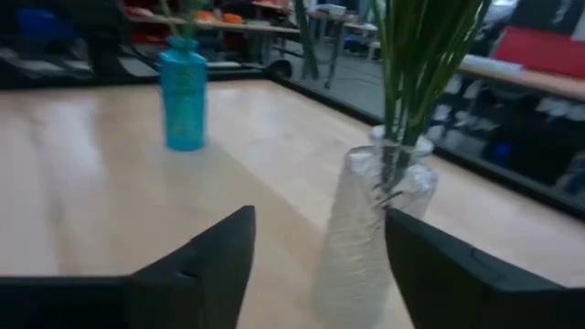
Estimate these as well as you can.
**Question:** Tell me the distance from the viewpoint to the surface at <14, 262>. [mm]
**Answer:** 210 mm

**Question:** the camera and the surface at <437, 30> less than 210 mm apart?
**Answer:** yes

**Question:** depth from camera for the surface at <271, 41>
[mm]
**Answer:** 3759 mm

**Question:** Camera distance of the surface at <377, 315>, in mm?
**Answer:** 210 mm

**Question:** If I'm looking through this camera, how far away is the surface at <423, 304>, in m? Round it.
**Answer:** 0.08 m

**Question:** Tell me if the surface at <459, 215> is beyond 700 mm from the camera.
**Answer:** no

